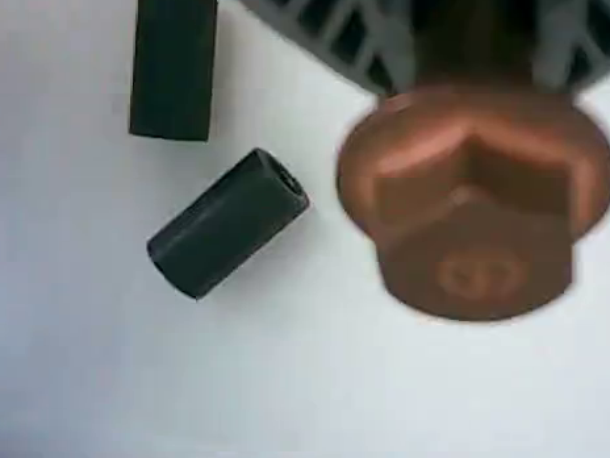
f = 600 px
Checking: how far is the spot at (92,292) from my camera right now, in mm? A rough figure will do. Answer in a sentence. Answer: It's 266 mm away.
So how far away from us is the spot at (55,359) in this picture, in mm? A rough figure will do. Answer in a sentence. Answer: I'd say 266 mm.
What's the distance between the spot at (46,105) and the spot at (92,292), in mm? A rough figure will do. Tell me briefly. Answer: 83 mm
